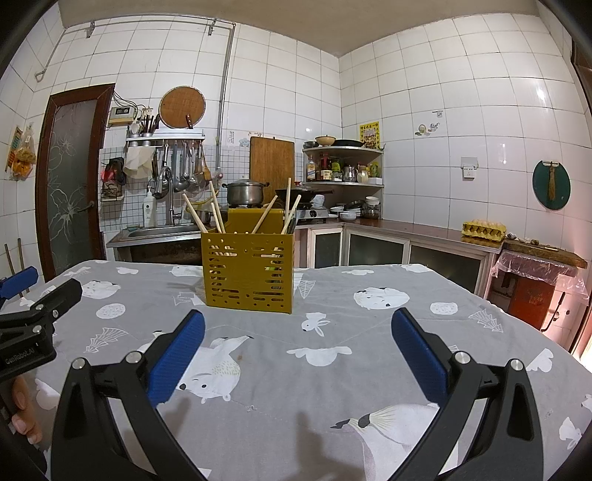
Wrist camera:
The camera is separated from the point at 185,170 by 1.46 m.
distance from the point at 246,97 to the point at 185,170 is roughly 0.84 m
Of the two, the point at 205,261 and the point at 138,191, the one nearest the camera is the point at 205,261.
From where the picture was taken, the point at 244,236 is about 0.35 m away.
